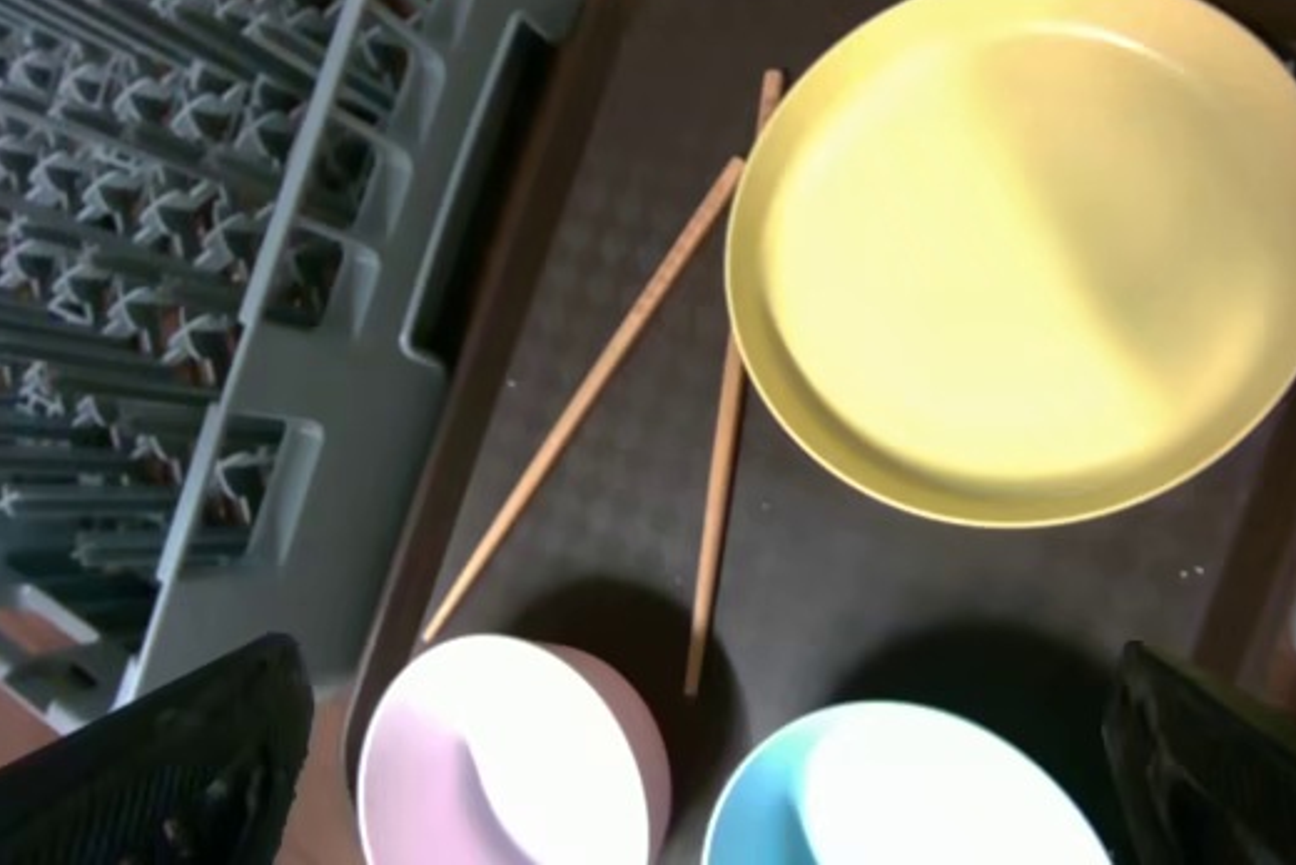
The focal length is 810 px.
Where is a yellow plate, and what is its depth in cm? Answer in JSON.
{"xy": [1035, 230], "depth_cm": 27.4}
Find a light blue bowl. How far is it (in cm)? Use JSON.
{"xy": [881, 781], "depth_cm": 27.0}
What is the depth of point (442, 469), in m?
0.354
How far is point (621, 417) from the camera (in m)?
0.325
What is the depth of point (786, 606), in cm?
29.2
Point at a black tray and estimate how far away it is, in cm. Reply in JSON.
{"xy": [881, 604], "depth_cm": 28.0}
